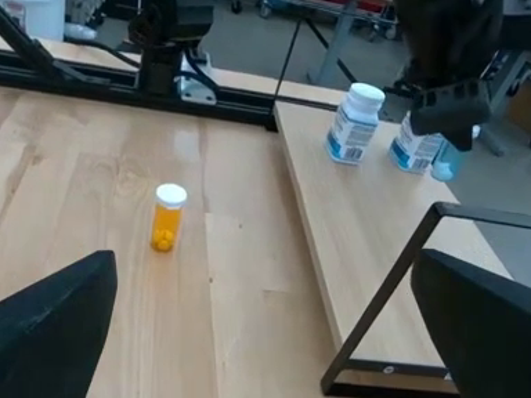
The straight-line distance between the gripper tips and the white cap is 10.9 inches.
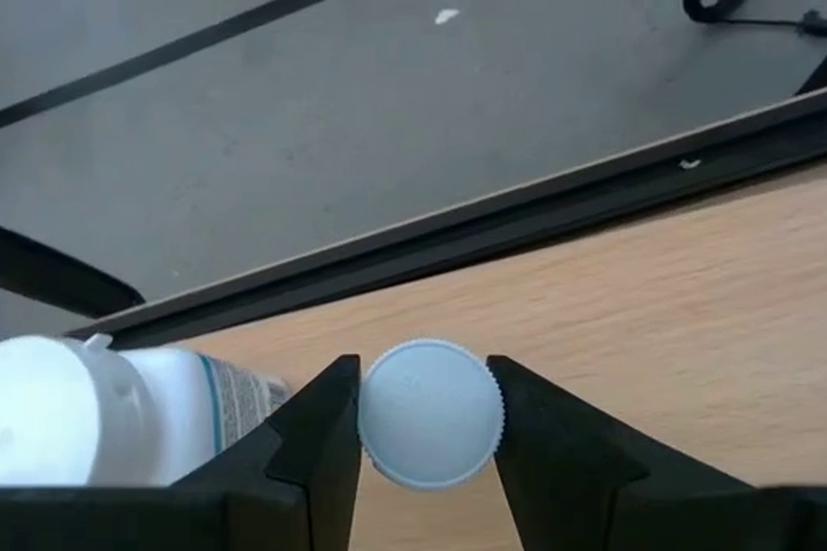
The straight-line distance between the gripper tips and the small pale blue bottle near (428, 412) is 0.8 inches.
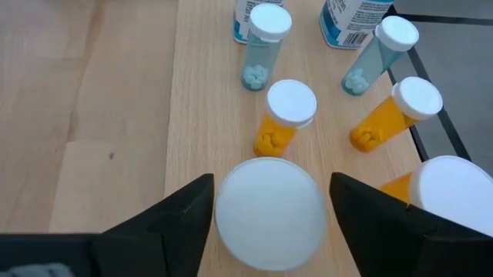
The straight-line distance between the gripper tips and the white cap near (266, 211) is 0.8 inches.
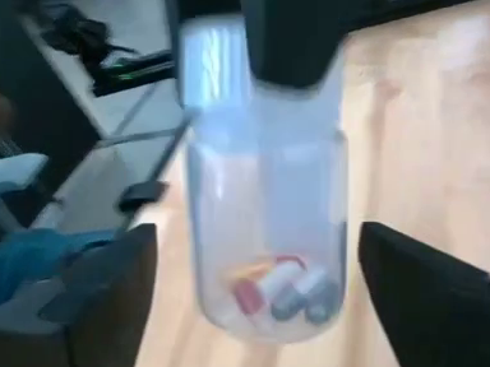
The straight-line distance between the gripper tips and the pale cap near (213, 51) is 2.0 inches.
